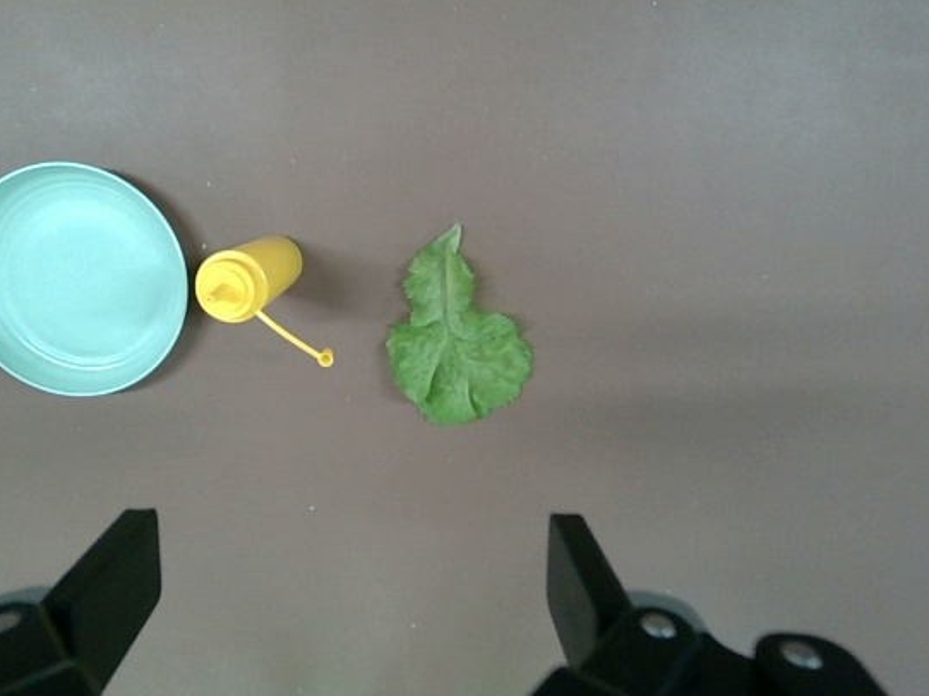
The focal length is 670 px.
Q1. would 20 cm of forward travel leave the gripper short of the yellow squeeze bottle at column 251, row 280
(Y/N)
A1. Y.

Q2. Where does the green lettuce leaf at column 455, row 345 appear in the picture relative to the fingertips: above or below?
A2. Above.

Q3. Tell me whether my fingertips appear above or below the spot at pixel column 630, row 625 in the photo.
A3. Above.

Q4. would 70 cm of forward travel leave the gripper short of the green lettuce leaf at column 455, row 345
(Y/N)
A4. N.

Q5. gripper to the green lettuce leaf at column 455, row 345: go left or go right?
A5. right

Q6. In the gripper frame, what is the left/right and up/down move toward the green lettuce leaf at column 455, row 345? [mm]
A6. 58 right, 35 down

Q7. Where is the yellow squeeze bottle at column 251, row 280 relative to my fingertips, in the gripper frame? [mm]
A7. 83 left, 34 up, 262 forward

